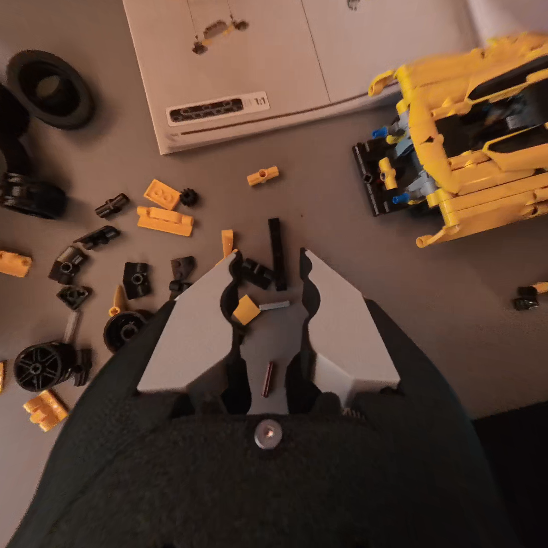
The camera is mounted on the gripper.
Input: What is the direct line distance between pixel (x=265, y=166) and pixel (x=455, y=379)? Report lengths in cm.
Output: 22.0
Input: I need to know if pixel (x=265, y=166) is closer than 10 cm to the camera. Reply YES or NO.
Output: NO
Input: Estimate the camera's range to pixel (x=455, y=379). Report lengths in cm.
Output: 17.5
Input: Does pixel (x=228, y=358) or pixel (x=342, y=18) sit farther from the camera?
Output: pixel (x=342, y=18)
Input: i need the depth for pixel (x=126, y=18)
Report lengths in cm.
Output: 18.6
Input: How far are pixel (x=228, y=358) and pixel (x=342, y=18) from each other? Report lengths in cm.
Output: 26.6
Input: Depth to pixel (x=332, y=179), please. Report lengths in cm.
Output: 18.4
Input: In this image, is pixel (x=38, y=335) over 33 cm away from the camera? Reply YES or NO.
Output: NO
